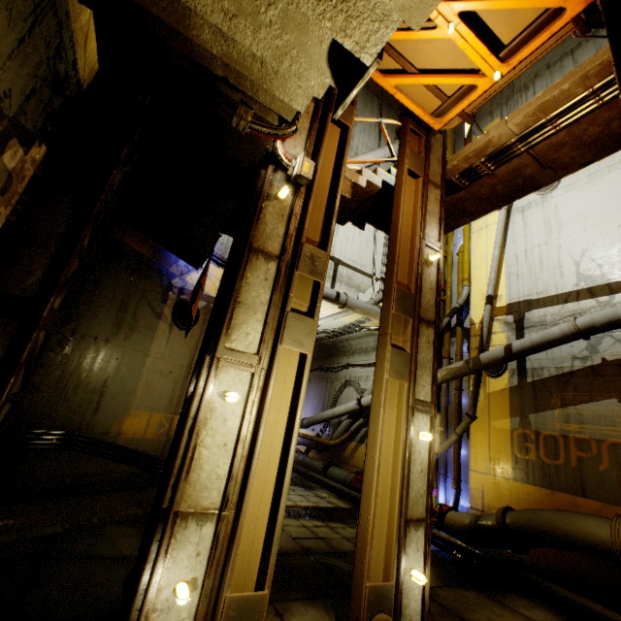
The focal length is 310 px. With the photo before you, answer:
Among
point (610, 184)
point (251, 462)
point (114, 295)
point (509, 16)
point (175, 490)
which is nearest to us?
point (175, 490)

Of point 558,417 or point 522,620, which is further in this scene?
point 558,417

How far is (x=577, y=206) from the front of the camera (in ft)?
31.9

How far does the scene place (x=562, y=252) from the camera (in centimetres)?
967

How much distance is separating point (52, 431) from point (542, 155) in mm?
10514

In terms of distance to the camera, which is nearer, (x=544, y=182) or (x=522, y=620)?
(x=522, y=620)

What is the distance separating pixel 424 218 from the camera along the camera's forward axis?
586 cm

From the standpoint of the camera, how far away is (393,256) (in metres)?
5.30

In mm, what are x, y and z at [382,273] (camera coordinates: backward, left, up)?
(-13031, -3034, 1568)

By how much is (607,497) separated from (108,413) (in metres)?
11.3

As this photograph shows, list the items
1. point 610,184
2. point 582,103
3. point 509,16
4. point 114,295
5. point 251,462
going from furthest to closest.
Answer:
point 610,184, point 114,295, point 582,103, point 509,16, point 251,462

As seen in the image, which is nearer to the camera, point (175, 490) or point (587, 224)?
point (175, 490)

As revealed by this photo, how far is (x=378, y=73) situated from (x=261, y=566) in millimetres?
7256

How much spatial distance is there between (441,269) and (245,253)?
12.3ft

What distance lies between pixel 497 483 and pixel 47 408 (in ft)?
37.3

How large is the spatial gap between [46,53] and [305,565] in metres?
7.87

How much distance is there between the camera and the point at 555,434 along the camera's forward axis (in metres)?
8.38

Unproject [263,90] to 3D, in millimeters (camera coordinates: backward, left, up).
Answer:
(-2881, 437, 2039)

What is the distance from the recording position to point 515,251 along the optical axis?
1102 cm

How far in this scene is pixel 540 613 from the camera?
566 cm

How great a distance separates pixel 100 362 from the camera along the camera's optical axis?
625 cm

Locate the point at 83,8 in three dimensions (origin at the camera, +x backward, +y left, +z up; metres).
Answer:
(-2.81, 2.05, 2.73)

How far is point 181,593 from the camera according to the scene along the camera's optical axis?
2.78 metres
